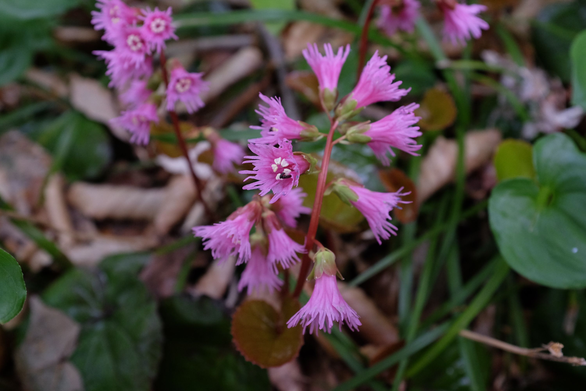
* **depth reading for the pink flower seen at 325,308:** 0.147 m
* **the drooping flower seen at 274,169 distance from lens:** 0.138 m
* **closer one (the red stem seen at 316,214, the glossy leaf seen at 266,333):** The red stem
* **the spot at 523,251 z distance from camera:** 0.191 m
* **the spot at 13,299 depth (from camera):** 0.155 m
